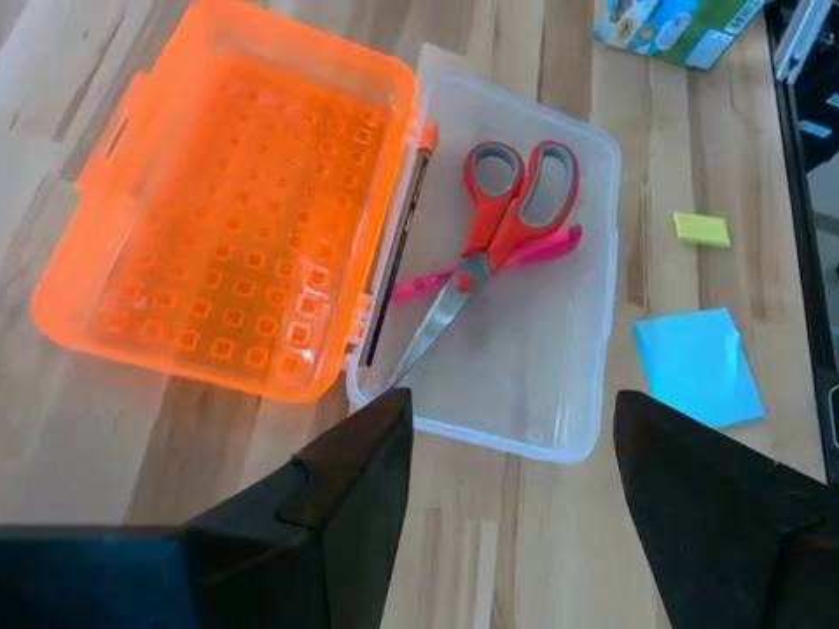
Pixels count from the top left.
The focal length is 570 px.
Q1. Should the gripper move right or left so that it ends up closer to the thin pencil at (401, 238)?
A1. left

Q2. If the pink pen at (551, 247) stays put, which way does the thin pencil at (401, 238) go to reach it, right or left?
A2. right

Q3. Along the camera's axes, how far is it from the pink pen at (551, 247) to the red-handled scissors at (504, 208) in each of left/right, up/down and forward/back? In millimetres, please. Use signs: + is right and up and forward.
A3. [-30, 22, -8]

